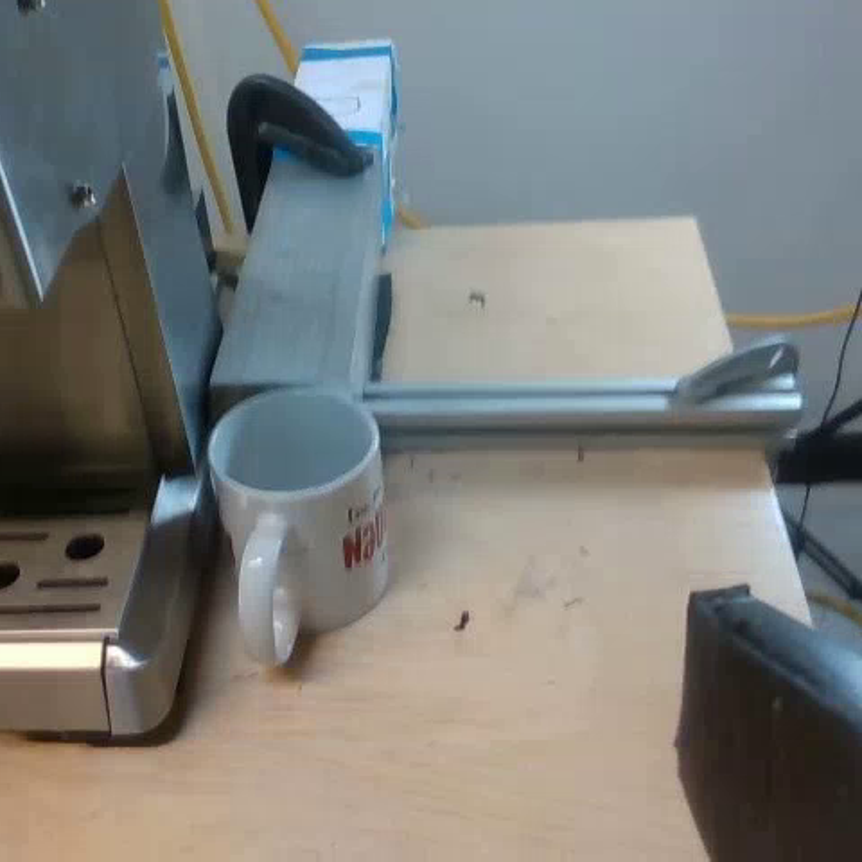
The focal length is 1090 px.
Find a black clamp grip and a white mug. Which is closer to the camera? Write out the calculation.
Black clamp grip: pixel (288, 128), depth ~ 79.2 cm
White mug: pixel (299, 512), depth ~ 48.9 cm
Depths: 48.9 < 79.2
Closer: white mug
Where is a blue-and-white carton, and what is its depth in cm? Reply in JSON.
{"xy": [343, 88], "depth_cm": 88.5}
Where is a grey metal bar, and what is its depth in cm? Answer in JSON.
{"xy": [306, 288], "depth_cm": 65.8}
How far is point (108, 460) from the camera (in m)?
0.568
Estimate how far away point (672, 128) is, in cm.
123.6
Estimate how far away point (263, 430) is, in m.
0.544
